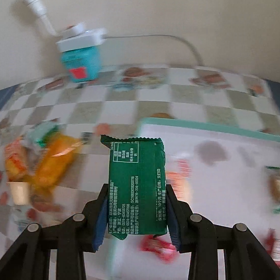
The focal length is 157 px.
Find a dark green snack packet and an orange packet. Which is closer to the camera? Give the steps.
Dark green snack packet: pixel (137, 188), depth: about 10.3 cm
Orange packet: pixel (55, 166), depth: about 20.9 cm
Depths: 10.3 < 20.9
Answer: dark green snack packet
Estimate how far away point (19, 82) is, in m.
0.441
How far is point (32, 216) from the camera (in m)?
0.197
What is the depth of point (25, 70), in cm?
40.1
